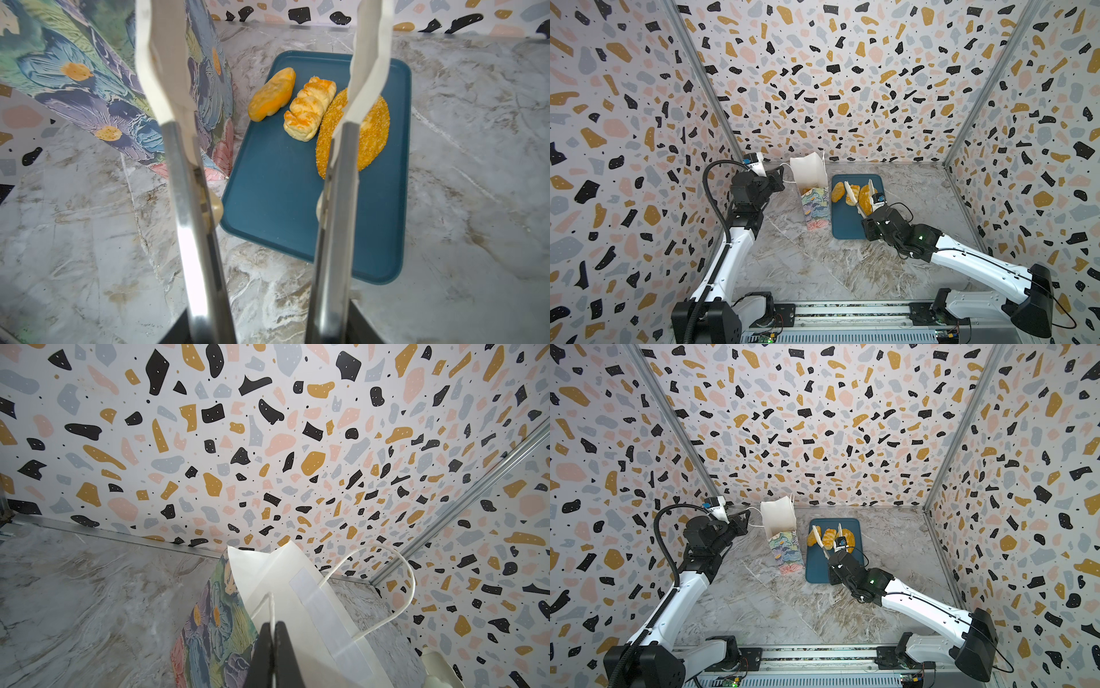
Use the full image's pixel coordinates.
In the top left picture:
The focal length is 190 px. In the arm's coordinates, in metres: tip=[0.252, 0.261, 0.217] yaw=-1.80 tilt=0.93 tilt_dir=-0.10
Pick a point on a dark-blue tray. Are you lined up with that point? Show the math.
Dark-blue tray: at (283, 209)
Going straight down, the gripper lands at: (294, 274)
Offset right in the picture ≈ -0.013 m
Offset up in the picture ≈ 0.086 m
Picture right, in the arm's axes = (cos(yaw), sin(yaw)) = (cos(-1.80), sin(-1.80)) = (-0.227, -0.974)
Picture up, in the arm's axes = (-sin(yaw), cos(yaw)) = (0.974, -0.227)
Move = offset right × picture right + offset up × picture up = -0.013 × (-0.227, -0.974) + 0.086 × (0.974, -0.227) = (0.087, -0.007) m
Goal = tip + move = (0.252, 0.261) + (0.087, -0.007) = (0.339, 0.254) m
Length of the move = √(0.087² + (-0.007)²) = 0.087 m
Lined up (within 0.02 m)? 0.087 ≥ 0.02, so no
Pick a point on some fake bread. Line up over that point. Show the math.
Fake bread: at (309, 108)
Going straight down, the gripper lands at: (294, 274)
Offset right in the picture ≈ 0.043 m
Offset up in the picture ≈ 0.227 m
Picture right, in the arm's axes = (cos(yaw), sin(yaw)) = (cos(-1.80), sin(-1.80)) = (-0.227, -0.974)
Picture up, in the arm's axes = (-sin(yaw), cos(yaw)) = (0.974, -0.227)
Move = offset right × picture right + offset up × picture up = 0.043 × (-0.227, -0.974) + 0.227 × (0.974, -0.227) = (0.211, -0.093) m
Goal = tip + move = (0.252, 0.261) + (0.211, -0.093) = (0.463, 0.168) m
Length of the move = √(0.211² + (-0.093)²) = 0.231 m
Already lined up (within 0.02 m)? 0.231 ≥ 0.02, so no
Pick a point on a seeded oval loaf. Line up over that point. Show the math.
Seeded oval loaf: at (373, 137)
Going straight down, the gripper lands at: (294, 274)
Offset right in the picture ≈ 0.125 m
Offset up in the picture ≈ 0.162 m
Picture right, in the arm's axes = (cos(yaw), sin(yaw)) = (cos(-1.80), sin(-1.80)) = (-0.227, -0.974)
Picture up, in the arm's axes = (-sin(yaw), cos(yaw)) = (0.974, -0.227)
Move = offset right × picture right + offset up × picture up = 0.125 × (-0.227, -0.974) + 0.162 × (0.974, -0.227) = (0.129, -0.159) m
Goal = tip + move = (0.252, 0.261) + (0.129, -0.159) = (0.381, 0.102) m
Length of the move = √(0.129² + (-0.159)²) = 0.205 m
Already lined up (within 0.02 m)? 0.205 ≥ 0.02, so no
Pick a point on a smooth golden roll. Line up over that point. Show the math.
Smooth golden roll: at (272, 95)
Going straight down, the gripper lands at: (294, 274)
Offset right in the picture ≈ -0.019 m
Offset up in the picture ≈ 0.265 m
Picture right, in the arm's axes = (cos(yaw), sin(yaw)) = (cos(-1.80), sin(-1.80)) = (-0.227, -0.974)
Picture up, in the arm's axes = (-sin(yaw), cos(yaw)) = (0.974, -0.227)
Move = offset right × picture right + offset up × picture up = -0.019 × (-0.227, -0.974) + 0.265 × (0.974, -0.227) = (0.262, -0.042) m
Goal = tip + move = (0.252, 0.261) + (0.262, -0.042) = (0.514, 0.219) m
Length of the move = √(0.262² + (-0.042)²) = 0.265 m
Already lined up (within 0.02 m)? 0.265 ≥ 0.02, so no
